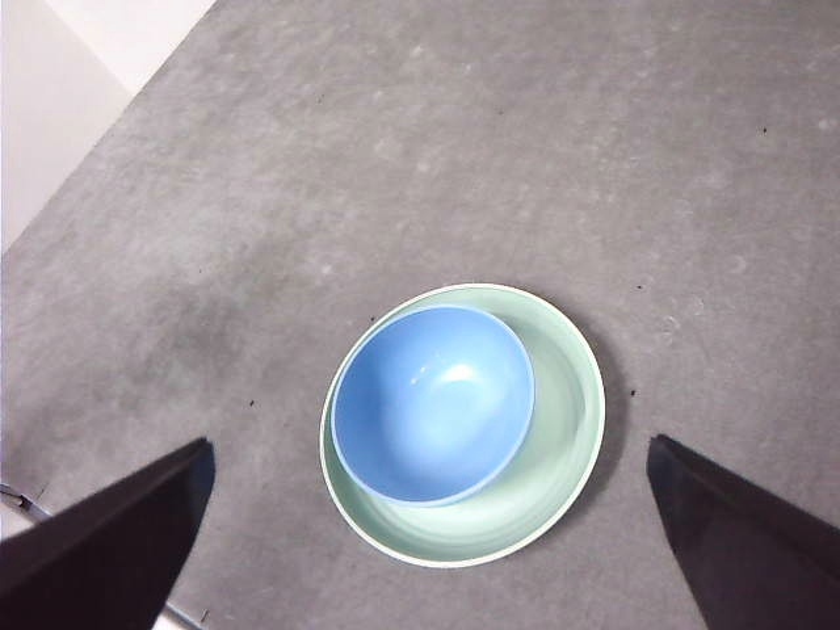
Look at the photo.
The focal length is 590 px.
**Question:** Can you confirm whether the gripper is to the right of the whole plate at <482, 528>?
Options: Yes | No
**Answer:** No

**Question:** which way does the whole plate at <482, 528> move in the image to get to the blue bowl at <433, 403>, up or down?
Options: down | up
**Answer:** up

